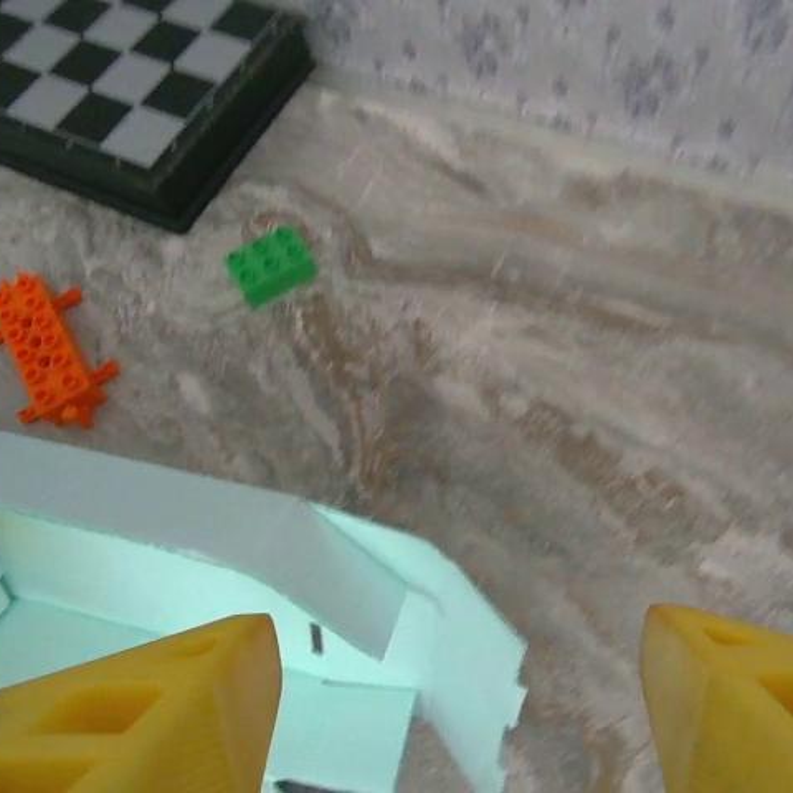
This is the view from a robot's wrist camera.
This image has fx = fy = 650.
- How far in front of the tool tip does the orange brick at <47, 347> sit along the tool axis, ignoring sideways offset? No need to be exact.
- 11 inches
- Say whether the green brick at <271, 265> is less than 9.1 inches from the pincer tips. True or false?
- false
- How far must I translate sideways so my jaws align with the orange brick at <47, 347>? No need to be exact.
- left 9 inches
